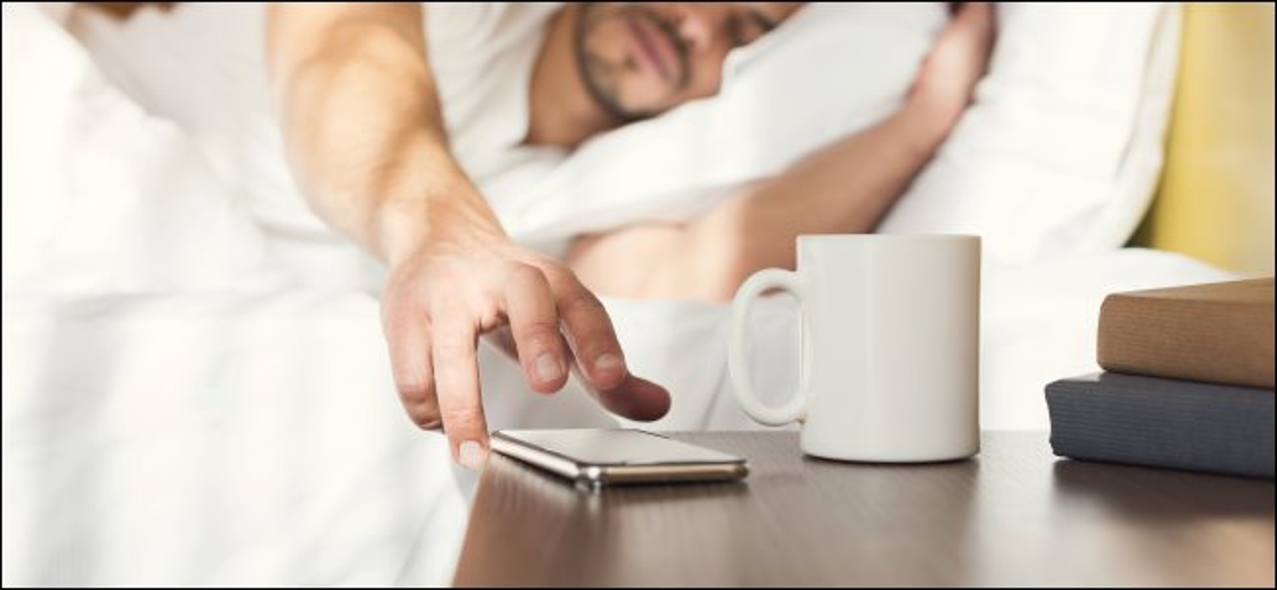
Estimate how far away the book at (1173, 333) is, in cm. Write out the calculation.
Opposite edges: (1097, 333), (1273, 333)
Real size across the view: about 6.5 cm
Size in the image = 1273 - 1097 = 176 px
Focal length: about 1490 px
Depth = focal length * real size / size in the image = 1490 * 6.5 / 176 = 55.0 cm
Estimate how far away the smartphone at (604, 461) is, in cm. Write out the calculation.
Opposite edges: (508, 458), (741, 458)
Real size across the view: about 8.7 cm
Size in the image = 741 - 508 = 233 px
Depth = focal length * real size / size in the image = 1490 * 8.7 / 233 = 55.6 cm
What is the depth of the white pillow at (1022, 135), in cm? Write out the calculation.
Opposite edges: (882, 229), (1179, 4)
Real size across the view: about 39.4 cm
Size in the image = sqrt((1179 - 882)^2 + (229 - 4)^2) = 373 px
Depth = focal length * real size / size in the image = 1490 * 39.4 / 373 = 157.4 cm
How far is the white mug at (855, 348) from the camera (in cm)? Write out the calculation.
Opposite edges: (729, 348), (979, 348)
Real size across the view: about 10.2 cm
Size in the image = 979 - 729 = 250 px
Depth = focal length * real size / size in the image = 1490 * 10.2 / 250 = 60.8 cm
